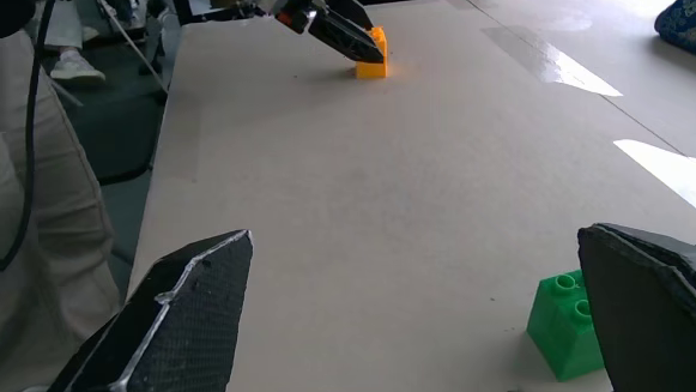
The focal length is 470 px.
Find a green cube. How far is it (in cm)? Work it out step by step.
Pixel: (560, 327)
Endpoints: (548, 278), (572, 376)
Span in pixels = sqrt((572 - 548)^2 + (376 - 278)^2) = 101 px
Real span: about 4.5 cm
Distance from the camera = focal length * real span / span in pixels = 470 * 4.5 / 101 = 20.9 cm
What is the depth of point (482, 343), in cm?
23.2
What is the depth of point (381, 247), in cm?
28.4
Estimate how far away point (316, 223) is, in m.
0.302
